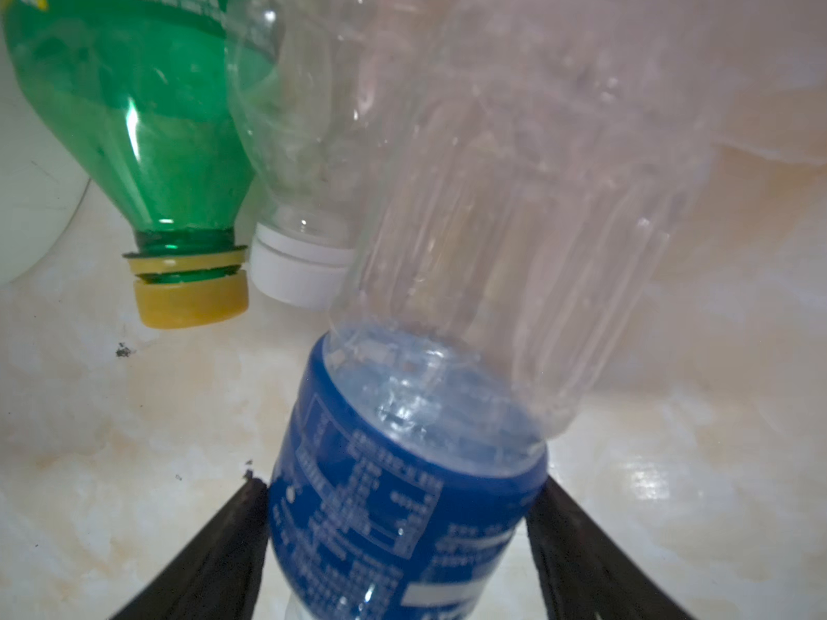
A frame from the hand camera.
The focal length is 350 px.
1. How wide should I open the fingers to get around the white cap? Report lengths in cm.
1.8cm
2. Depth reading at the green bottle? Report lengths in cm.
7.5cm
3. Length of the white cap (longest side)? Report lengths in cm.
2.8cm
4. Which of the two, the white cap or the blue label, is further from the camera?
the white cap
